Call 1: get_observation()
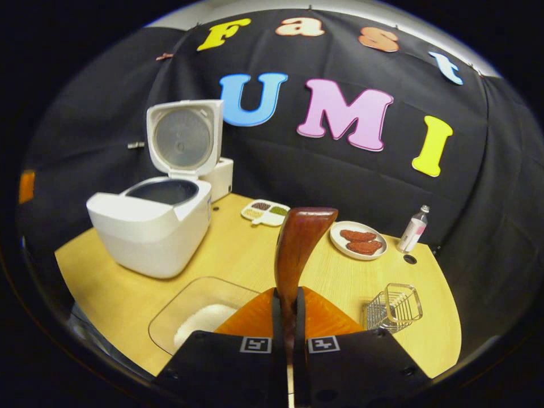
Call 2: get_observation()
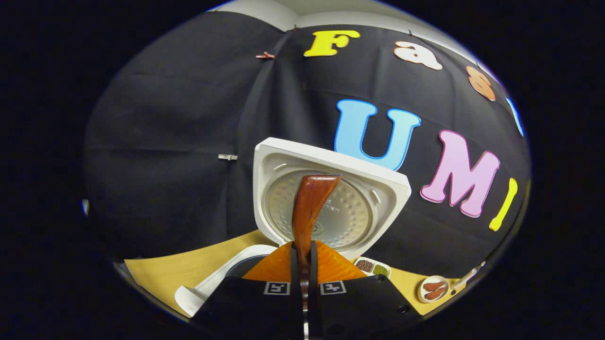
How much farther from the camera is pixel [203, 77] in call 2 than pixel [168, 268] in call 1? 228 millimetres
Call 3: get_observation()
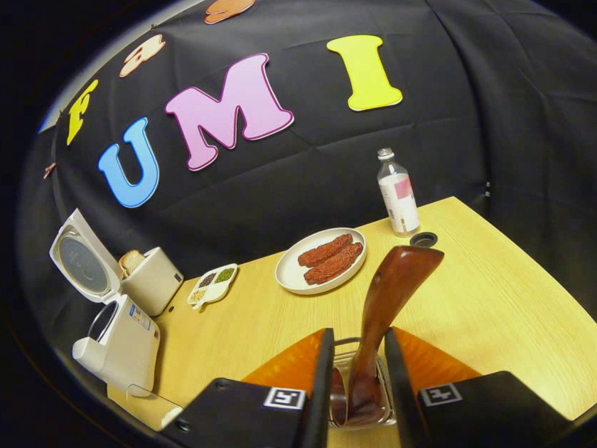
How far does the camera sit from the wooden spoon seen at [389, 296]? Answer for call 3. 102 millimetres
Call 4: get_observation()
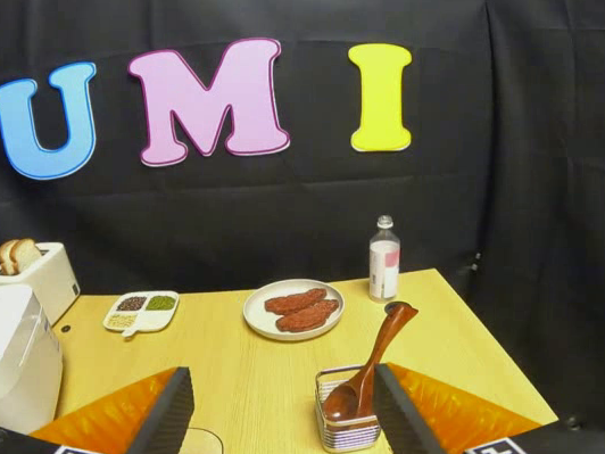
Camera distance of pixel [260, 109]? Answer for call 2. 659 millimetres
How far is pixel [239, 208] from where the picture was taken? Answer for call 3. 699 millimetres
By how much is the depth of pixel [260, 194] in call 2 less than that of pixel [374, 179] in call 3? 379 millimetres
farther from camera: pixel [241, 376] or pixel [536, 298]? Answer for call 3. pixel [241, 376]
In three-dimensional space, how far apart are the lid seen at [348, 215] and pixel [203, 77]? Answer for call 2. 962 millimetres
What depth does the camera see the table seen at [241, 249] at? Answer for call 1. 463 millimetres
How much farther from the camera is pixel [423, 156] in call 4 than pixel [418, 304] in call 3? 664 millimetres
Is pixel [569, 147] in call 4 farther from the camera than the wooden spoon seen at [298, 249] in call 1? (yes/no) yes
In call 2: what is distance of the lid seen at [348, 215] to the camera 219 millimetres
